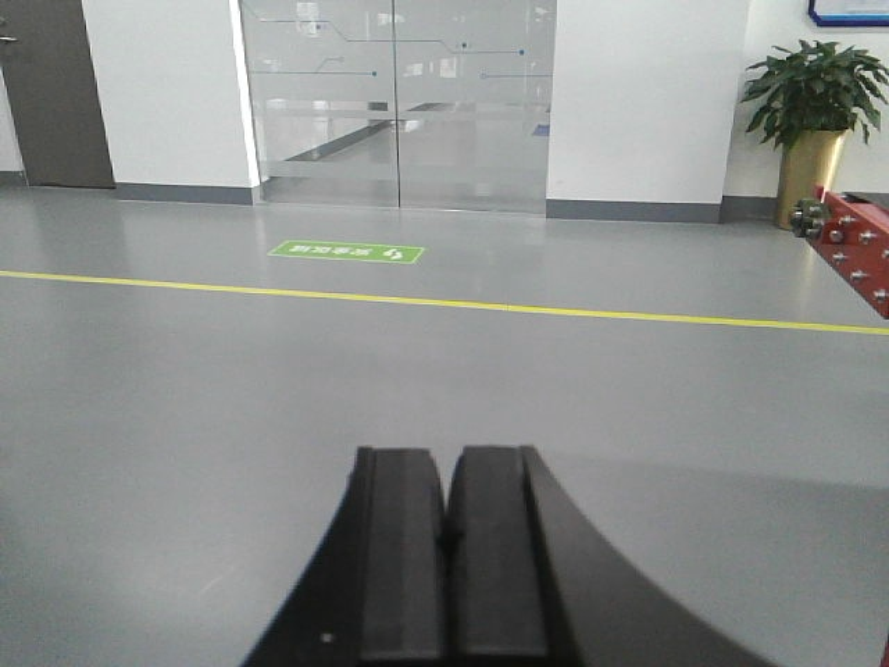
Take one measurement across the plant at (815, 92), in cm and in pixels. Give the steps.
Real span ≈ 43.7 cm
Edge pixels: (815, 42), (815, 129)
Apparent span = 129 - 42 = 87 px
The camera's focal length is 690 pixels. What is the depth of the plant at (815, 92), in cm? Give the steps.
Distance = focal length × real span / apparent span = 690 × 43.7 / 87 = 346.6 cm
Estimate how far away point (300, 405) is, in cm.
194.8
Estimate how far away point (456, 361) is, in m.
2.18
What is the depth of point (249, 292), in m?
2.80
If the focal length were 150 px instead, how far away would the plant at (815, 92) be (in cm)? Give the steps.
Distance = focal length × real span / apparent span = 150 × 43.7 / 87 = 75.3 cm
